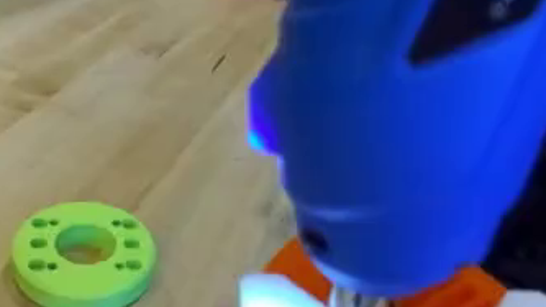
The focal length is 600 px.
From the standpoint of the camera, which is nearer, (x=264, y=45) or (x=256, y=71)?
(x=256, y=71)

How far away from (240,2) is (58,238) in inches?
22.42

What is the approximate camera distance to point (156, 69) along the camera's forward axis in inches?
24.88

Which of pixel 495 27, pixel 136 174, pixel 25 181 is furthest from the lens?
pixel 136 174

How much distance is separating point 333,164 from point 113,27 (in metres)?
0.651

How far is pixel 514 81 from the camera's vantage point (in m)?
0.087

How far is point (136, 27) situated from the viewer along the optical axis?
0.712 metres

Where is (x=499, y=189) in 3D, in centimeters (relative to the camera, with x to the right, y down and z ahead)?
(3.5, 0.6, 9.8)

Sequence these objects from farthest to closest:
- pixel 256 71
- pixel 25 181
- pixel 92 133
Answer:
pixel 256 71, pixel 92 133, pixel 25 181

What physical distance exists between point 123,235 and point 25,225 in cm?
6.2

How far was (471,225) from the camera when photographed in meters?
0.100

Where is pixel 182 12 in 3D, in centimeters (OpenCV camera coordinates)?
(-11.8, -18.1, 78.4)

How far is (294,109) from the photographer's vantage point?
0.095m

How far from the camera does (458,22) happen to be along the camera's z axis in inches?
3.35

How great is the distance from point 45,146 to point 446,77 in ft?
1.437

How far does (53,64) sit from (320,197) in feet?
1.798

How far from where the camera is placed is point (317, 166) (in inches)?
3.83

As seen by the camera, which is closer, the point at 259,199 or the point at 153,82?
the point at 259,199

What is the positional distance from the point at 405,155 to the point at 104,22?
671 mm

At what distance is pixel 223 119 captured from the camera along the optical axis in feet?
1.890

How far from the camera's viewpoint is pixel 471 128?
8.9cm

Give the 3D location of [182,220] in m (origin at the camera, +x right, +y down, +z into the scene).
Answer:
(-0.067, 0.050, 0.434)
